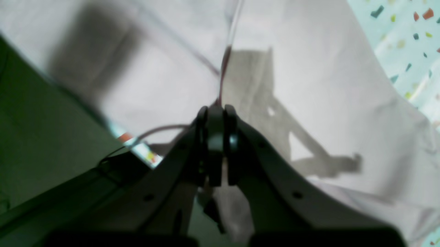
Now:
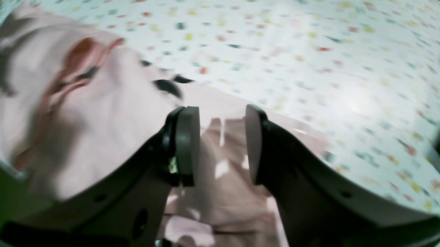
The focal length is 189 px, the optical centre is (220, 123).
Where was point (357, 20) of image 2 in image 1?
out of view
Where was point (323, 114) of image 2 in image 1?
out of view
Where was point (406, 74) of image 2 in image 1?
out of view
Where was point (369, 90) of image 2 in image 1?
out of view
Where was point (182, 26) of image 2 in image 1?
out of view
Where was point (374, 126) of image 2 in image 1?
out of view
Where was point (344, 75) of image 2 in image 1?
out of view
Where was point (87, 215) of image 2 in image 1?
on the gripper
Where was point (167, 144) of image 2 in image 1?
on the gripper
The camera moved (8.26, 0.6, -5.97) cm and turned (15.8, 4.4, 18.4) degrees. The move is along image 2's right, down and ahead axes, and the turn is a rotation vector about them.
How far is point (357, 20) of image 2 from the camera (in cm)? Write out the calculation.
In image 1: out of view, so can't triangulate
Estimated depth ~ 31.5 cm
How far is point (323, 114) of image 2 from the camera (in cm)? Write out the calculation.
In image 1: out of view, so can't triangulate
Estimated depth ~ 28.0 cm
